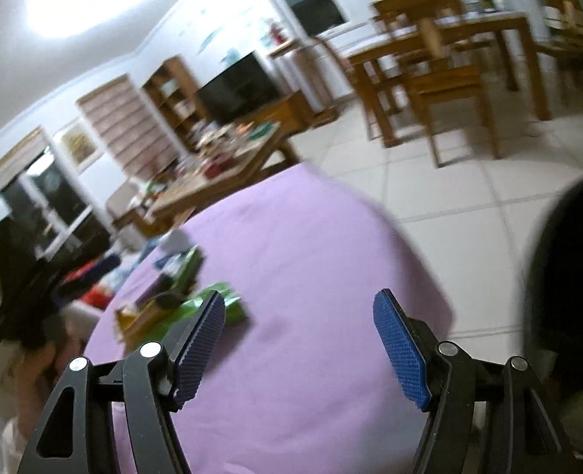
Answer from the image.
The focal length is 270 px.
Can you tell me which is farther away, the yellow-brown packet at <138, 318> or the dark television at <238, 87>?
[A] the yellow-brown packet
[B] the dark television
B
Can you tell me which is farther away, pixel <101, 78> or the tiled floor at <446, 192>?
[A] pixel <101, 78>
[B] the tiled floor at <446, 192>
A
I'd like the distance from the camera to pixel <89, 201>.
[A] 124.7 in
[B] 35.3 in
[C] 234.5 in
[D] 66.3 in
A
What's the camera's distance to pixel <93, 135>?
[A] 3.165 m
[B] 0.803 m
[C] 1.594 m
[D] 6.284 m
A
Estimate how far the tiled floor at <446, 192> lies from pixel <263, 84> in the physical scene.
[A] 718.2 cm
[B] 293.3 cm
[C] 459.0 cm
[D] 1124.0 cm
B
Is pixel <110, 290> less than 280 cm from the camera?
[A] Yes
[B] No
A
